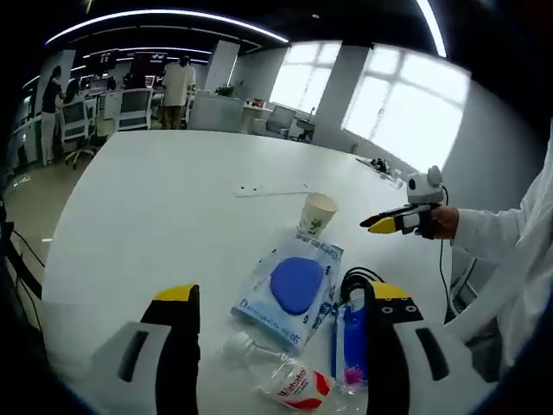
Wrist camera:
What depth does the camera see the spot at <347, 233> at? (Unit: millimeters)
442 mm, roughly.
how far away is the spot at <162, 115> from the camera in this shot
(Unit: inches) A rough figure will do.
77 in from the camera.
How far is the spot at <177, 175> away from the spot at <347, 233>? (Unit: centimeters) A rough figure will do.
They're about 47 cm apart.
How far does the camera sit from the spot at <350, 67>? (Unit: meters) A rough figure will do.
Around 2.30 m.
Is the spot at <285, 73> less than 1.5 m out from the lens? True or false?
False
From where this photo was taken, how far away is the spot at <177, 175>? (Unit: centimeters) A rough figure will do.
Somewhere near 41 cm.
